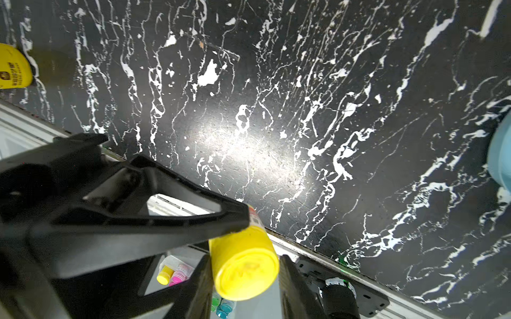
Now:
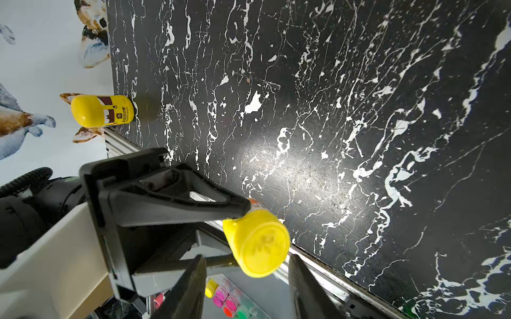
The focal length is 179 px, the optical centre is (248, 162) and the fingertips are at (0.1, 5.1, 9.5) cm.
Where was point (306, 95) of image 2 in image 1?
[267, 70]
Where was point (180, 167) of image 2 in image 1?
[138, 163]
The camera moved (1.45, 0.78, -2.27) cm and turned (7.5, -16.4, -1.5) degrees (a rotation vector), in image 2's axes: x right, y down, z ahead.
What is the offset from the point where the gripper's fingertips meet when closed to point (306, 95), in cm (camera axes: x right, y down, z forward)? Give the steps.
Same point in image 1: (267, 70)
Lens distortion: small
Without the rotation = (267, 70) rotated by (-7.5, 16.4, 1.5) degrees = (321, 94)
Parallax in x = 321 − 306 = 15 px
Pixels from centre = 321 − 248 = 73 px
Depth = (focal length × move right − pixels from centre × move ahead) / parallax = (179 × 1.45 − 73 × (-2.27)) / 15 = (259.55 − (-165.71)) / 15 = 425.26 / 15 = 28.4 cm
Right of the camera ≈ 9.3 cm
Down from the camera ≈ -9.9 cm
Offset = (right, down, depth) − fingertips = (9.3, -9.9, 28.4) − (0.1, 5.1, 9.5) = (9.2, -15.0, 18.9) cm
Between the fingers? no
